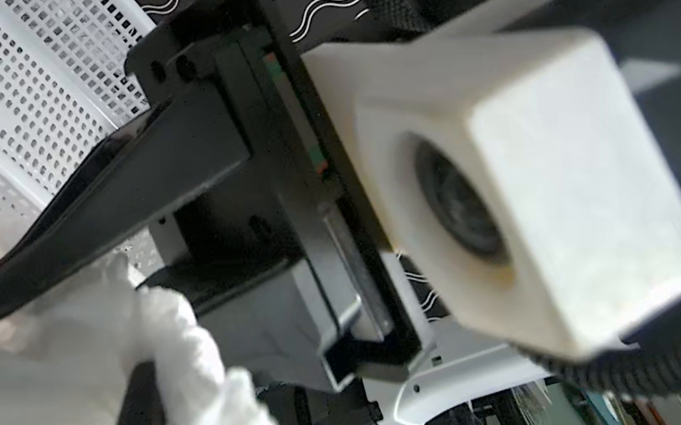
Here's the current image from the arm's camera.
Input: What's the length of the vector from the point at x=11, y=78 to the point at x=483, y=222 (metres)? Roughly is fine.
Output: 0.50 metres.
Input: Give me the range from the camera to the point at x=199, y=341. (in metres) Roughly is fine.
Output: 0.10 metres.
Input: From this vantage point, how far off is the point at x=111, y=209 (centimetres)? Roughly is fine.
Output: 12 centimetres.
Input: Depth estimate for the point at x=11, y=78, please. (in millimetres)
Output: 452 millimetres.
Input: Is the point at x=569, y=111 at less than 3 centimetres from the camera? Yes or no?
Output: No.
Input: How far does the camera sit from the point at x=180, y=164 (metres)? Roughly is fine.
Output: 0.13 metres.
